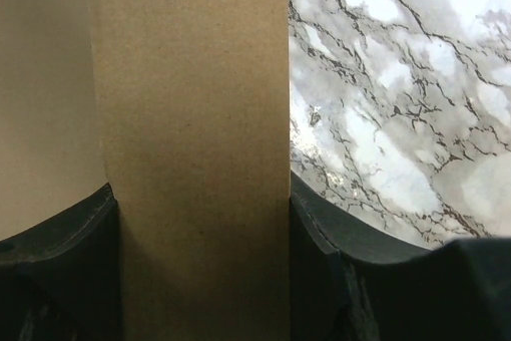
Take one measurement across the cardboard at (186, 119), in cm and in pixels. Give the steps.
Actual size ~ 4.8 cm
Edge pixels: (100, 121), (288, 118)
Apparent size = sqrt((288 - 100)**2 + (121 - 118)**2) = 188 px
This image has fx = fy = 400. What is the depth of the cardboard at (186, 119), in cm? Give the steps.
Depth = focal length * actual size / apparent size = 400 * 4.8 / 188 = 10.2 cm
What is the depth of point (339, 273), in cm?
6.6
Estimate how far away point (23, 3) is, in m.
0.171
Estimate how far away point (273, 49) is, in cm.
9.9
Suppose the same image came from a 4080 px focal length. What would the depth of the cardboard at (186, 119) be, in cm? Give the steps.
Depth = focal length * actual size / apparent size = 4080 * 4.8 / 188 = 104.2 cm
